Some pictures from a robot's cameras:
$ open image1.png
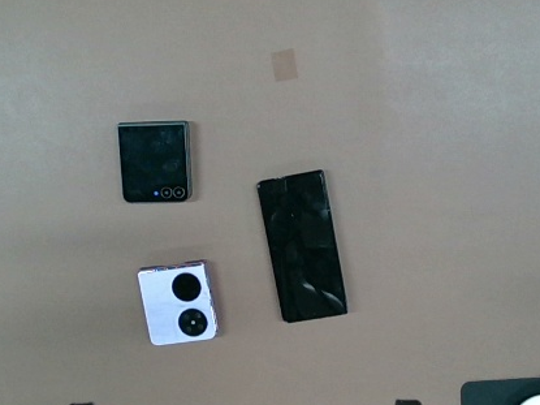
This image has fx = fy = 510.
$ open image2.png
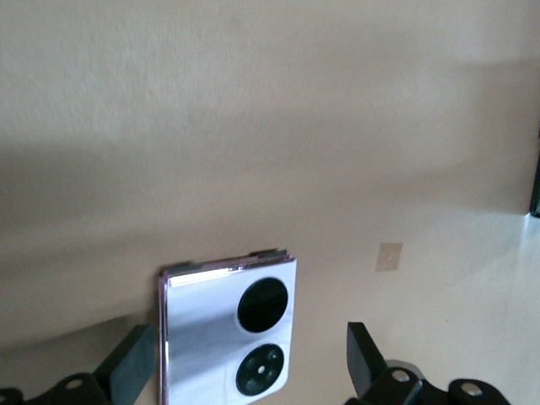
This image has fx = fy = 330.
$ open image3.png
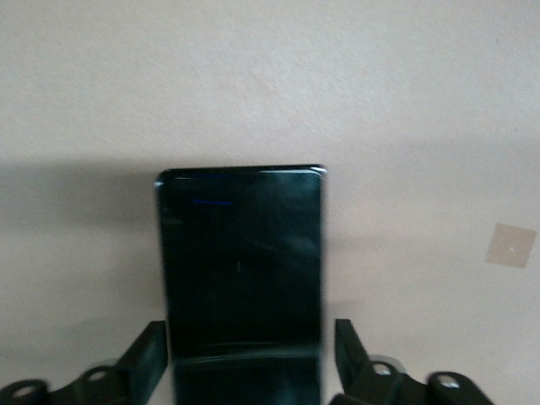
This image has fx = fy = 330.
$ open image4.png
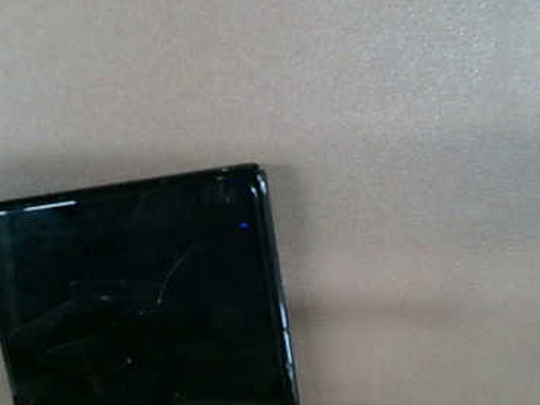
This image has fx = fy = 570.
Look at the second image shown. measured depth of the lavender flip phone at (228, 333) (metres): 0.174
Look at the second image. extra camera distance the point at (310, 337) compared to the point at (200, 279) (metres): 0.073
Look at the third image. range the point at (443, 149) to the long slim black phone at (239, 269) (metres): 0.121
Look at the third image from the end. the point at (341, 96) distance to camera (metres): 0.202
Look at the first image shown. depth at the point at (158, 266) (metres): 0.556
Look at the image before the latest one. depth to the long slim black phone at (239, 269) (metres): 0.140
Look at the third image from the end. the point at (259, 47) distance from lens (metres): 0.166
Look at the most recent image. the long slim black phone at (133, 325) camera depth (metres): 0.131
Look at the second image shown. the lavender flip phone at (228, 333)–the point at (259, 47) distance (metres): 0.150
